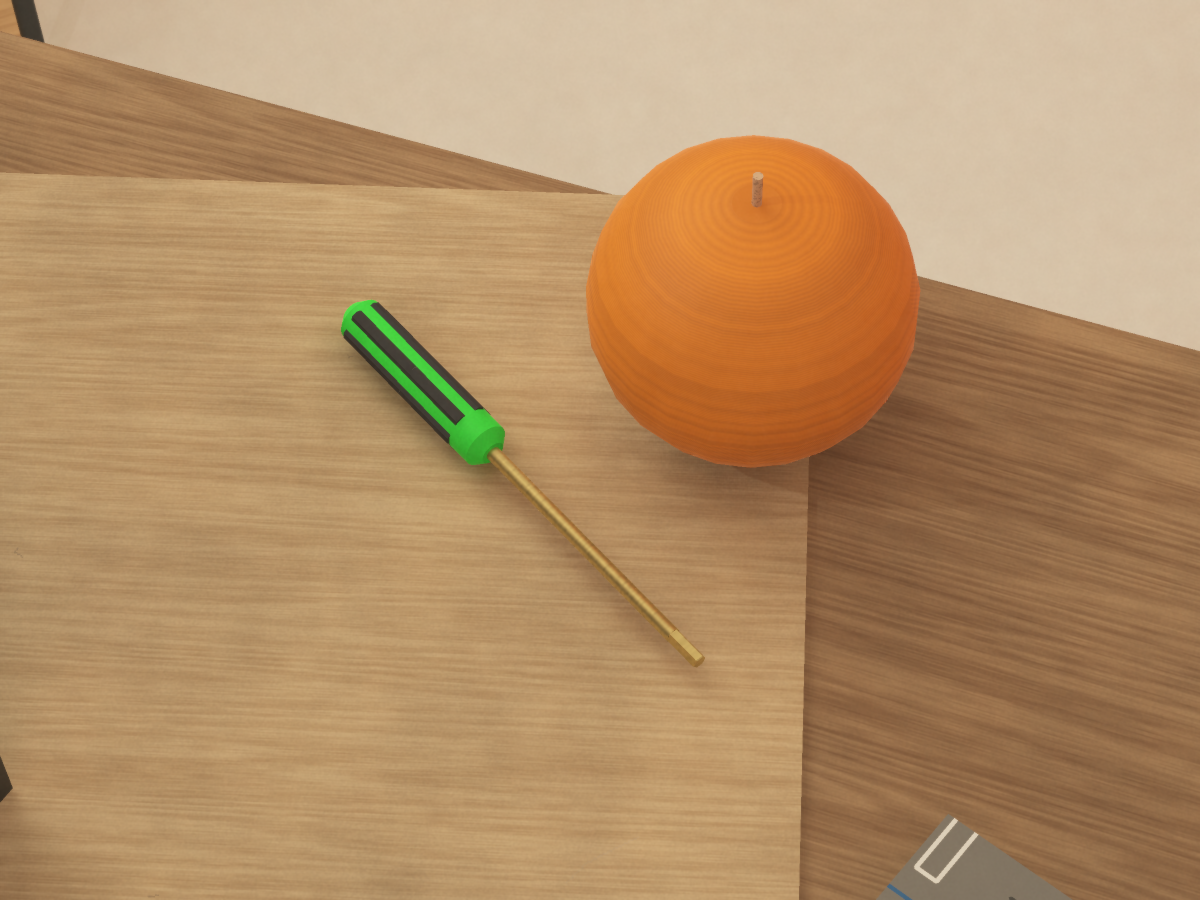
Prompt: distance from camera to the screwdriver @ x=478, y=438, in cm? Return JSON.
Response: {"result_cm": 72.7}

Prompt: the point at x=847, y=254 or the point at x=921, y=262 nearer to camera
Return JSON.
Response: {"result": "point at x=847, y=254"}

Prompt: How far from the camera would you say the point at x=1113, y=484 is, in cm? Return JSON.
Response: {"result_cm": 73.3}

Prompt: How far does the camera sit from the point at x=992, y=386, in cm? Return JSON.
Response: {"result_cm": 75.2}

